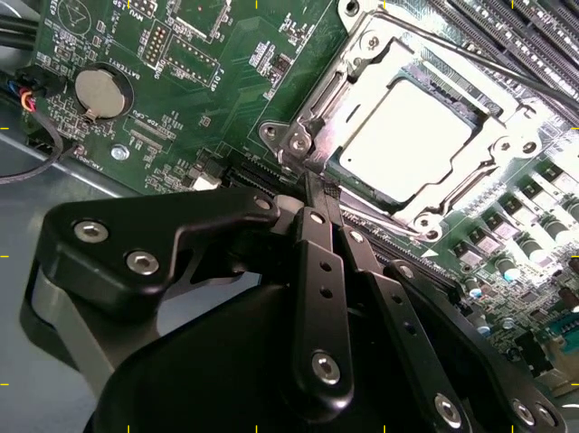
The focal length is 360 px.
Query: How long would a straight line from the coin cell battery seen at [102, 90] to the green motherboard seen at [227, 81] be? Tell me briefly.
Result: Around 50 mm, point to point.
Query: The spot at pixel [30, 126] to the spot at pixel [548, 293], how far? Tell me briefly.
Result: About 273 mm.
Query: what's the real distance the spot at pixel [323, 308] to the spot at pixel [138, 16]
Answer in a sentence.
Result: It comes to 126 mm.
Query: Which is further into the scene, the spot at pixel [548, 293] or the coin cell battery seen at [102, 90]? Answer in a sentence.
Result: My answer is the spot at pixel [548, 293].
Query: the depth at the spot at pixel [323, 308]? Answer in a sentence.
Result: Its depth is about 77 mm.
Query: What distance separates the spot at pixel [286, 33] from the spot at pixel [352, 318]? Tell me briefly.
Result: Best guess: 104 mm.
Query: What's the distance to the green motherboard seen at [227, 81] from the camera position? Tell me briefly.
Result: 143 mm from the camera.
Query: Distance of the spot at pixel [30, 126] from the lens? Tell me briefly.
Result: About 157 mm from the camera.
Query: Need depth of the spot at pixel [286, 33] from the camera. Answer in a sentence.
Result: The camera is 132 mm from the spot at pixel [286, 33].
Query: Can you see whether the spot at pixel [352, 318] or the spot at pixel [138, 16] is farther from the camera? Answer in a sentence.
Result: That would be the spot at pixel [138, 16].
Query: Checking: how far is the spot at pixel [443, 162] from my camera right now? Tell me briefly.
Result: Somewhere near 149 mm.
